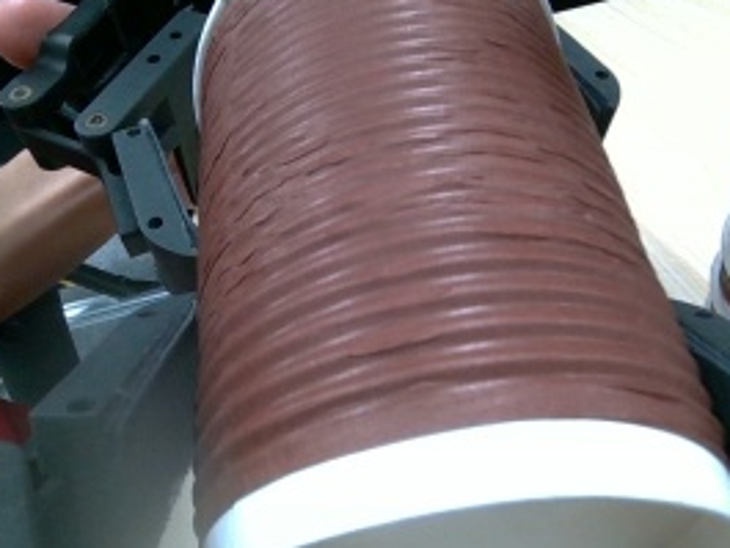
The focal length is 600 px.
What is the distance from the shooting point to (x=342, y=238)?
6.5 centimetres

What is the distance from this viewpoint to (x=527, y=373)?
56mm

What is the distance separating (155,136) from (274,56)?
64mm

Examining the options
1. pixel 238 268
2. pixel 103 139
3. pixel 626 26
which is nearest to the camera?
pixel 238 268

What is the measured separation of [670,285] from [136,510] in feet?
0.737

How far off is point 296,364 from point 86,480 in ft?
0.087

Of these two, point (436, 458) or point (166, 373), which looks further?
point (166, 373)

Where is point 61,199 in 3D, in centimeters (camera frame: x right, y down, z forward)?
(-15.2, -3.7, 30.0)

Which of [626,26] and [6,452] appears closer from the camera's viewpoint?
[6,452]

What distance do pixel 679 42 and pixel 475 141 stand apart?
16.37 inches

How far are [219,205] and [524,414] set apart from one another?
0.161ft

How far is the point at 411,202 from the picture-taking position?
0.065 m

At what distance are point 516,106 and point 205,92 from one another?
5.2 cm

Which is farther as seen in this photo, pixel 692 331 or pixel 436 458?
pixel 692 331

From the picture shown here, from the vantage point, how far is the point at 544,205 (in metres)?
0.067

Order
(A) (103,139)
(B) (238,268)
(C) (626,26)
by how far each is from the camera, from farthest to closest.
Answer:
(C) (626,26)
(A) (103,139)
(B) (238,268)

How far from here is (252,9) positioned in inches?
3.69

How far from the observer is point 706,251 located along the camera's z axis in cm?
24.6

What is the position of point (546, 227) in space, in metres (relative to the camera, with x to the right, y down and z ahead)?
(0.020, -0.005, 0.065)

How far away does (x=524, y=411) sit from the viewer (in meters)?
0.054

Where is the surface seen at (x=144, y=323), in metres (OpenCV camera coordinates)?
(-0.031, 0.007, 0.084)

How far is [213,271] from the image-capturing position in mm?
77

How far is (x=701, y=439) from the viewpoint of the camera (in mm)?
60
